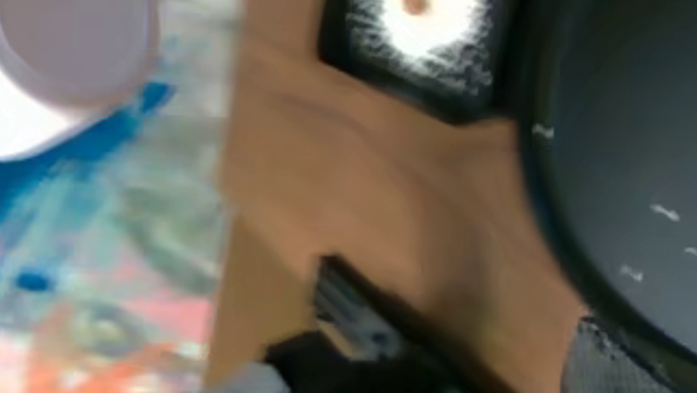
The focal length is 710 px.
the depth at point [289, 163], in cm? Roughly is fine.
90
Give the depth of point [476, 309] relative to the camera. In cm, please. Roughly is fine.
64
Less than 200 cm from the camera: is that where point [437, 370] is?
Yes.
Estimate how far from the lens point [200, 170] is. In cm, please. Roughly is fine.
111
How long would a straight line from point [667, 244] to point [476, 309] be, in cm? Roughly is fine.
18
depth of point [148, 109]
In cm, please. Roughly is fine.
102
